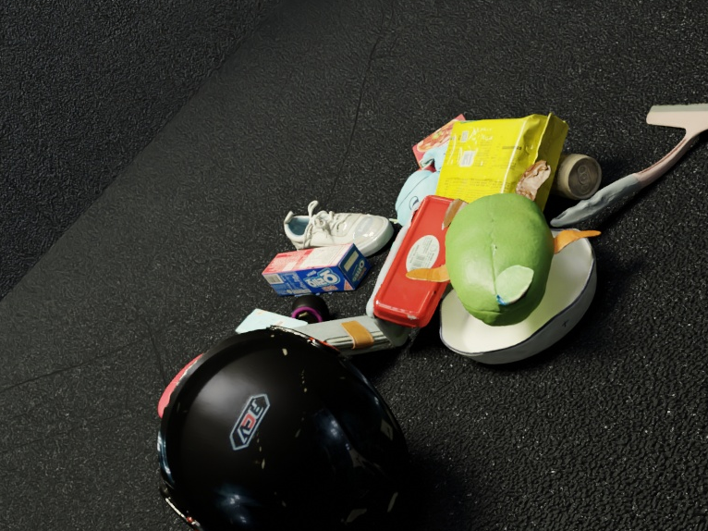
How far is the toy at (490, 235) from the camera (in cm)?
98.0
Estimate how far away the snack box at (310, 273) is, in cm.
139.7
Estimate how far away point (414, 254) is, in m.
1.07
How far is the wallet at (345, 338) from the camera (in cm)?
113.6
